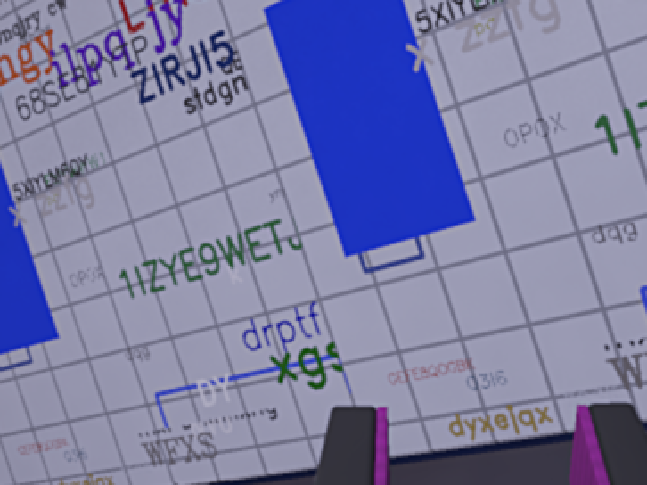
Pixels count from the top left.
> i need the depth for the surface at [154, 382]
0.476 metres
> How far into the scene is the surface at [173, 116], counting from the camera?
0.430 metres
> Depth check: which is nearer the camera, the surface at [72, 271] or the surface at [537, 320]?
the surface at [537, 320]
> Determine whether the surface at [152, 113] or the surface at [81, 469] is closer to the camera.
the surface at [152, 113]
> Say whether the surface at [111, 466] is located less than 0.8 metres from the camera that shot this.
yes
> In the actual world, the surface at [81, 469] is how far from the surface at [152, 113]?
0.223 metres
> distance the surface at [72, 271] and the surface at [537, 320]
0.267 metres
